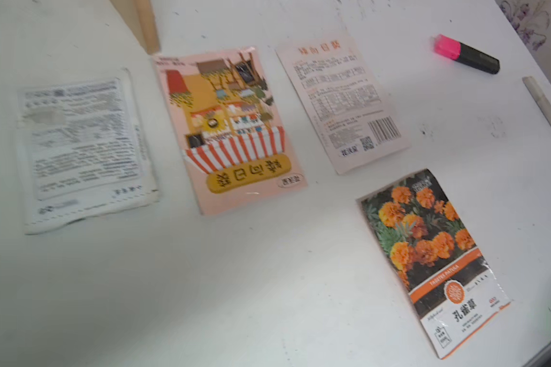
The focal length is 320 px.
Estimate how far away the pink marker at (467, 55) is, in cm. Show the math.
Real span ≈ 11.0 cm
Opposite edges: (433, 41), (499, 68)
Span in pixels = sqrt((499 - 433)^2 + (68 - 41)^2) = 71 px
Depth = focal length * real span / span in pixels = 320 * 11.0 / 71 = 49.6 cm
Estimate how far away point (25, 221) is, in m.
0.271
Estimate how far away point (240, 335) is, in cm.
28.8
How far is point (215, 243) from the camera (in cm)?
30.6
